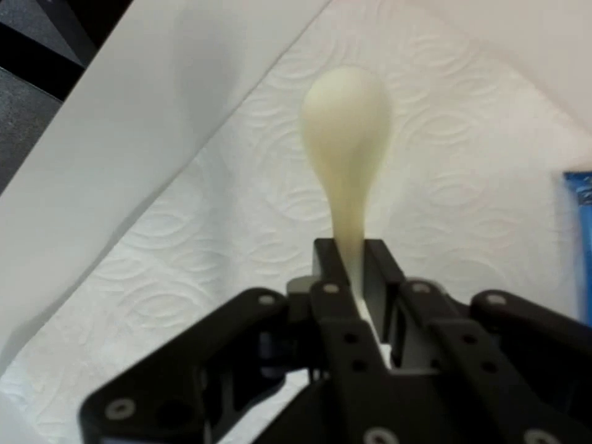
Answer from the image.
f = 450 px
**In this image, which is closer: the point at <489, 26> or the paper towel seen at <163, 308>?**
the paper towel seen at <163, 308>

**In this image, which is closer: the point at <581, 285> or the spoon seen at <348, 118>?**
the spoon seen at <348, 118>

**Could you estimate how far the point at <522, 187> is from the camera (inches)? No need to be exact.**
about 9 in

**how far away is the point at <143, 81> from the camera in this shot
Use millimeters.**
about 227 mm

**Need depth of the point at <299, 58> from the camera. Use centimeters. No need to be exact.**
about 24 cm

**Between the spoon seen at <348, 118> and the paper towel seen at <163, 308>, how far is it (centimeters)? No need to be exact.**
about 12 cm

